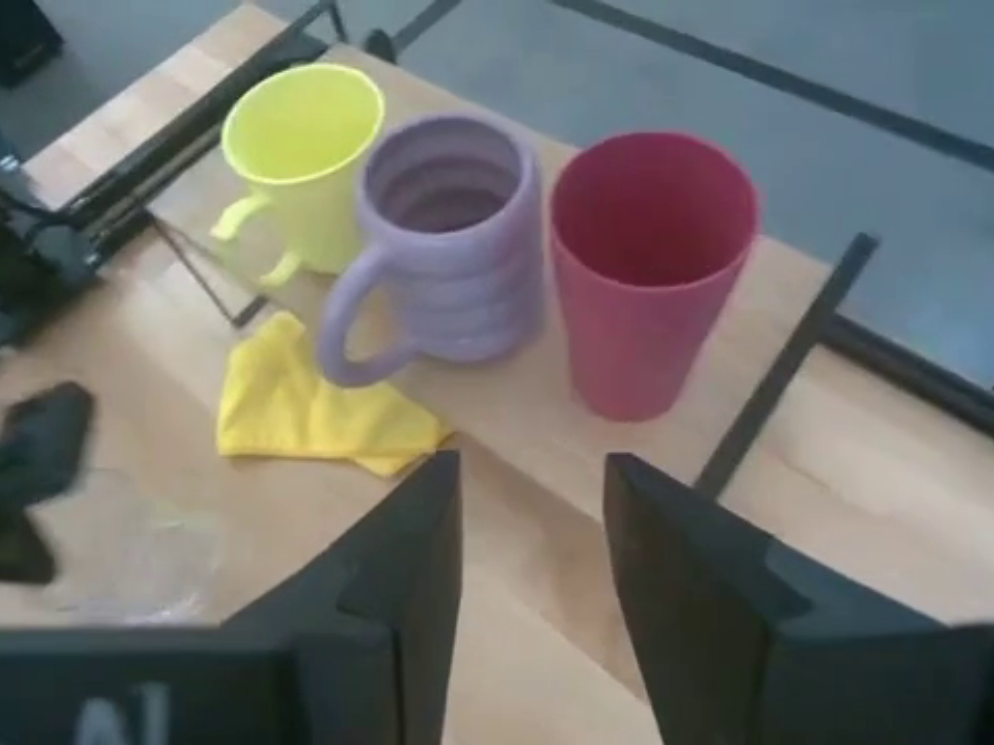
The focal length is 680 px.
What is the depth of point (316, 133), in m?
0.379
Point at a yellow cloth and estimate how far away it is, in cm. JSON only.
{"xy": [289, 416], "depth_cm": 52.3}
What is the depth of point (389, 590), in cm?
6.3
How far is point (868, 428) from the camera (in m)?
0.472
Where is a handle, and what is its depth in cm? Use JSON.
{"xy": [349, 372], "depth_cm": 32.0}
